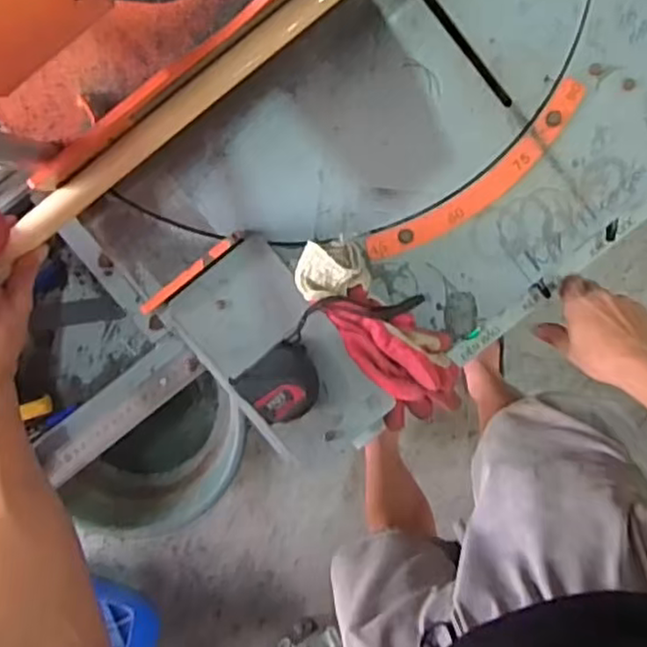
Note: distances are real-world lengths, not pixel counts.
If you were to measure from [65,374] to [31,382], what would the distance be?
37mm

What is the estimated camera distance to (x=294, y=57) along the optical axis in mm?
607

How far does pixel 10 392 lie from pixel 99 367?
20.4 cm

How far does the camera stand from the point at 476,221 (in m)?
0.643

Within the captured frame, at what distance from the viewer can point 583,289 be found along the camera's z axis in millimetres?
678

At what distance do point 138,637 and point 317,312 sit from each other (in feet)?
3.221

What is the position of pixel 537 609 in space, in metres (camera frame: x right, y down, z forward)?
(0.187, 0.248, 0.641)

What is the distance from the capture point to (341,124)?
623 millimetres

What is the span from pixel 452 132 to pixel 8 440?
1.479ft

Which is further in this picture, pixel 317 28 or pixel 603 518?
pixel 603 518

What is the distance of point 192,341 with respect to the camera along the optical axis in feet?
2.084

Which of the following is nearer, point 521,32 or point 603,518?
point 521,32

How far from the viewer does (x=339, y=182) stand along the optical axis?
63.2 centimetres

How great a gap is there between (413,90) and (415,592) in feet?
1.766

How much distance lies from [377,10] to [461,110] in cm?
11.9

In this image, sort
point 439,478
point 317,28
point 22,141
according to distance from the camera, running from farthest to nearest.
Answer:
point 439,478
point 317,28
point 22,141

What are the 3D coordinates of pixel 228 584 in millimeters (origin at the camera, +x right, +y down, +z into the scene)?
(-198, 534, 1504)

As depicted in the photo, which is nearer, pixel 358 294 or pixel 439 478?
pixel 358 294

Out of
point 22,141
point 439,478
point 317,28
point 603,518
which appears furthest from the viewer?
point 439,478

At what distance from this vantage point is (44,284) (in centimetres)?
74.2

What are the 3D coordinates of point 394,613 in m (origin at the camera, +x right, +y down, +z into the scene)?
(0.073, 0.300, 0.764)

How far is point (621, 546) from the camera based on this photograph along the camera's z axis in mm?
671

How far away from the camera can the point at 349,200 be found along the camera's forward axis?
63.5 centimetres
